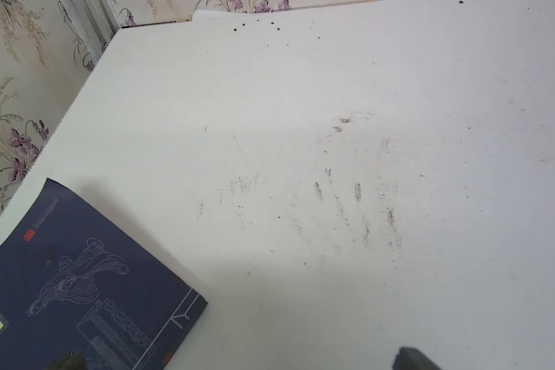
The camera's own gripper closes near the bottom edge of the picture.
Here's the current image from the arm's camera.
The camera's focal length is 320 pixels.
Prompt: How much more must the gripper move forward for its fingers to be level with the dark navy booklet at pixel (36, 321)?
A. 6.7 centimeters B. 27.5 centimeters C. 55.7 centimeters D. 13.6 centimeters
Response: A

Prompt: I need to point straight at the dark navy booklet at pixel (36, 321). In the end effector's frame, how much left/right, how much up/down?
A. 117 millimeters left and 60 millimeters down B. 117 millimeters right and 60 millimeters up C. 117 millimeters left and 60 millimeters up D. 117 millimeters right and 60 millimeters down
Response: A

